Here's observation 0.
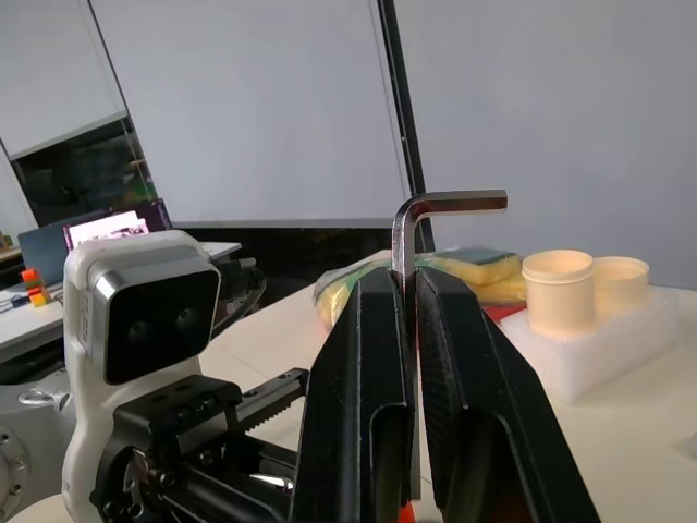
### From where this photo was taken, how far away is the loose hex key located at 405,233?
The distance from the camera to the loose hex key located at 405,233 is 9.7 cm.

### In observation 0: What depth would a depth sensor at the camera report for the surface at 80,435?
The distance between the lens and the surface at 80,435 is 14.8 cm.

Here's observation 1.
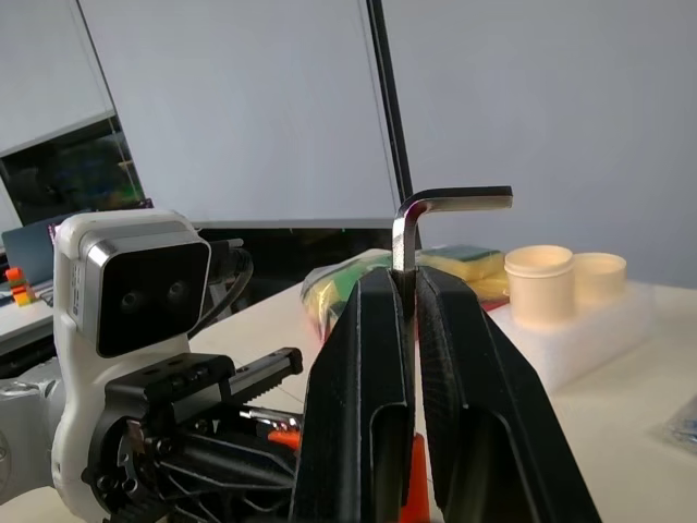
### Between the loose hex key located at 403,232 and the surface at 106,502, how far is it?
The distance separating the surface at 106,502 and the loose hex key located at 403,232 is roughly 13.1 cm.

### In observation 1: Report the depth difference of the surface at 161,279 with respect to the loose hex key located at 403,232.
The depth offset of the surface at 161,279 relative to the loose hex key located at 403,232 is 5.1 cm.

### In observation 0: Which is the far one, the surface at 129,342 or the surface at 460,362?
Of the surface at 129,342 and the surface at 460,362, the more remote from the camera is the surface at 129,342.

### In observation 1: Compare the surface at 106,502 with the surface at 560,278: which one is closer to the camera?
Between the surface at 106,502 and the surface at 560,278, the one more in the foreground is the surface at 106,502.

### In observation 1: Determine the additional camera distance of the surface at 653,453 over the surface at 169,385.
Behind the surface at 169,385, at a greater camera distance, sits the surface at 653,453, by 14.4 cm.

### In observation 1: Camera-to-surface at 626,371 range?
Relative to the camera, the surface at 626,371 sits at a depth of 36.2 cm.

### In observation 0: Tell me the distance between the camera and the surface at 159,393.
The surface at 159,393 lies at roughly 15.7 cm from the camera.

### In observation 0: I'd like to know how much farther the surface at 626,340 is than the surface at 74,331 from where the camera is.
The difference in camera distance, the surface at 626,340 minus the surface at 74,331, is 24.5 cm.

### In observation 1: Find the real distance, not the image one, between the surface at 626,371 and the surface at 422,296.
The 3D distance between the surface at 626,371 and the surface at 422,296 comes to 36.4 cm.

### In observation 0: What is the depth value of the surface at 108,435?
Along the camera's viewing axis, the surface at 108,435 is 15.1 cm out.

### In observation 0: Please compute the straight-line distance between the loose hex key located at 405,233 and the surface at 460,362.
The 3D distance between the loose hex key located at 405,233 and the surface at 460,362 comes to 3.8 cm.

